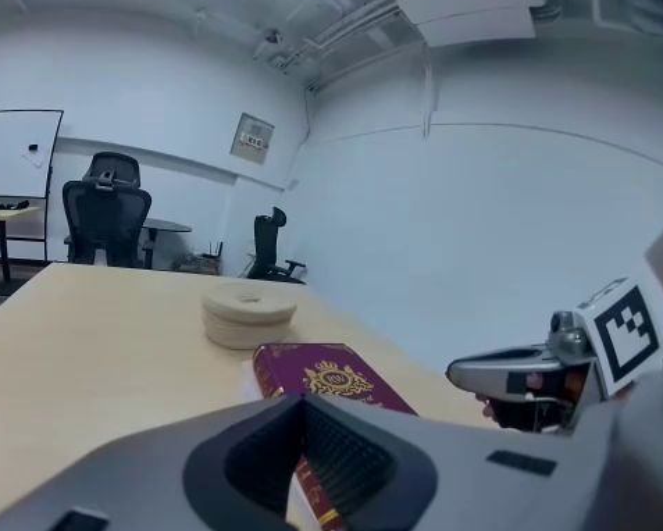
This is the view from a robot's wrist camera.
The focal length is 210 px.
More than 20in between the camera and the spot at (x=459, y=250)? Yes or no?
Yes
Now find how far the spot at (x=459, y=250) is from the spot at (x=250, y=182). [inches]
94.5
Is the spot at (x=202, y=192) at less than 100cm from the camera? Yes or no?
No
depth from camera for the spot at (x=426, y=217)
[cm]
148.9
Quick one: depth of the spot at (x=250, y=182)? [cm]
249.6
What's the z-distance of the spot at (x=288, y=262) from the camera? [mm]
2311
